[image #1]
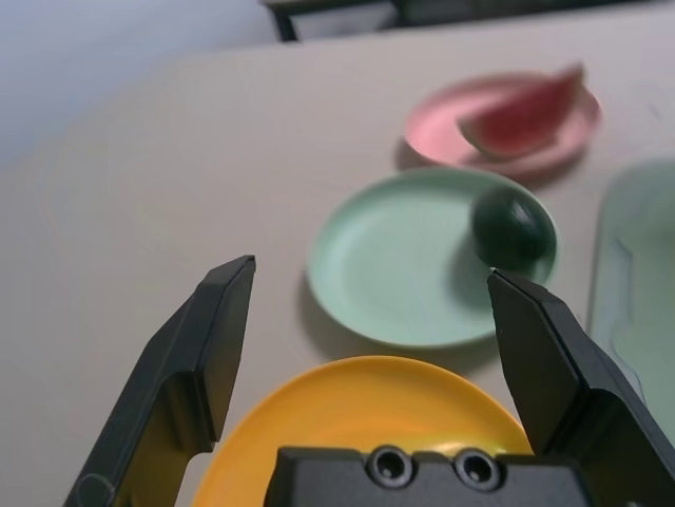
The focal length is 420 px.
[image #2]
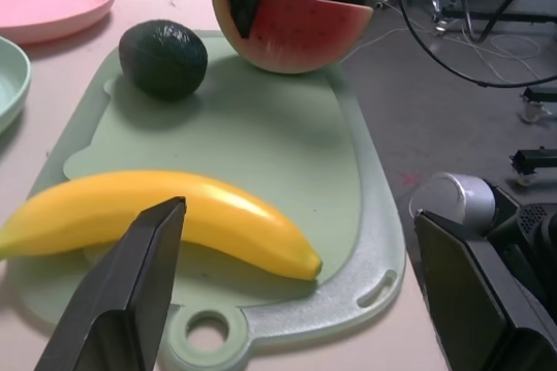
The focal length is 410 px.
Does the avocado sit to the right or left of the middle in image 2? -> left
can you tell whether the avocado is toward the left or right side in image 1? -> right
